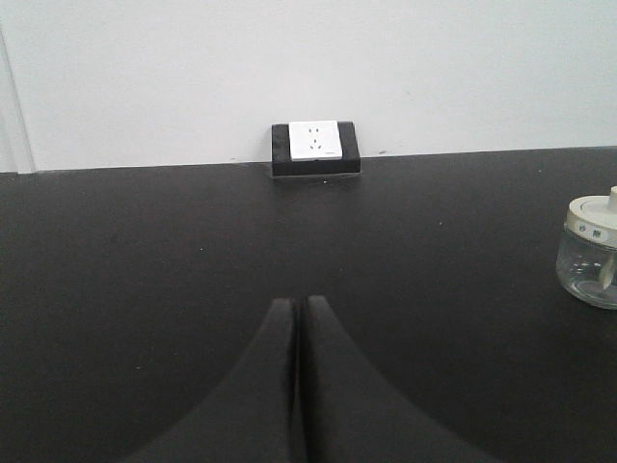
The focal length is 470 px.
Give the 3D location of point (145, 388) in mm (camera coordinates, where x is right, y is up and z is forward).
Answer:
(-111, -130, 345)

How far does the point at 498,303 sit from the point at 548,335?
0.051 meters

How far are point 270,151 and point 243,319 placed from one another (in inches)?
19.23

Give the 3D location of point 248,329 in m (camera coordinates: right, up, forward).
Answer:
(-0.042, -0.103, 0.407)

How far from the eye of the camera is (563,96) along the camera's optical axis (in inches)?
33.51

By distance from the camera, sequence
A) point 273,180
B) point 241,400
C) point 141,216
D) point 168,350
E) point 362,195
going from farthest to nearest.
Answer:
point 273,180 → point 362,195 → point 141,216 → point 168,350 → point 241,400

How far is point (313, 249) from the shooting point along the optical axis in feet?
1.771

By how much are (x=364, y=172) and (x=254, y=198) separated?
20.4 centimetres

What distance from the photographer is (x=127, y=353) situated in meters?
0.382

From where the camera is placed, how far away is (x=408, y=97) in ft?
2.743

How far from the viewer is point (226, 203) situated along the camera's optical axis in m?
0.683

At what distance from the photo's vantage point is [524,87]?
2.756 ft

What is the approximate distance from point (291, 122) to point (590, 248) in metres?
0.531

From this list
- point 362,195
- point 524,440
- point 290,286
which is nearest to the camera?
point 524,440

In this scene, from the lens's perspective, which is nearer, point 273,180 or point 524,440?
point 524,440

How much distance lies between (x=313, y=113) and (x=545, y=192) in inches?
15.38

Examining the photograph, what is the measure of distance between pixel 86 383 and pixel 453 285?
0.333 metres

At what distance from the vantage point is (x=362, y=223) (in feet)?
1.982

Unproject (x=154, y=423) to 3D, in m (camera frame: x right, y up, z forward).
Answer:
(-0.094, -0.142, 0.314)

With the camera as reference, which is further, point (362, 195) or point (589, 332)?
point (362, 195)

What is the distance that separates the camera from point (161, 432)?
0.308 metres

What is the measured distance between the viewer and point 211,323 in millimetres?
415

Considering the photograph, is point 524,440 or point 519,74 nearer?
point 524,440
